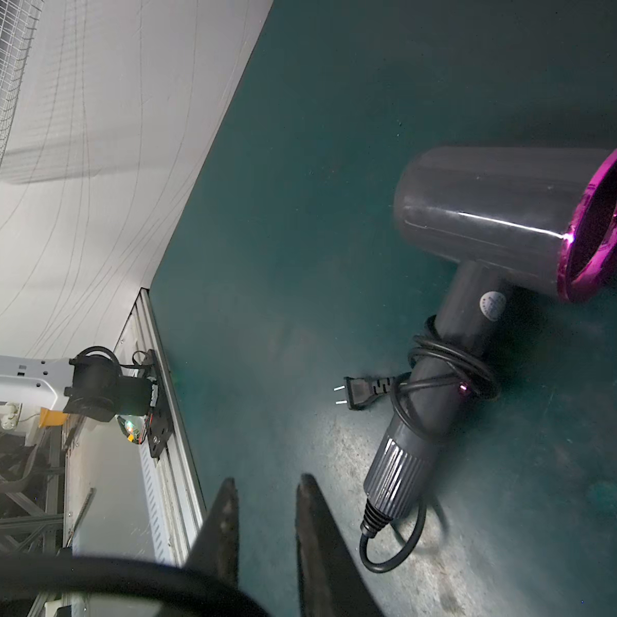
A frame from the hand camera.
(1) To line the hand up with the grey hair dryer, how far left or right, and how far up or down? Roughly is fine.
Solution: Right 14 cm, then up 4 cm.
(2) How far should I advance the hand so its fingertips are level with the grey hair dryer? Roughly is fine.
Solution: 12 cm.
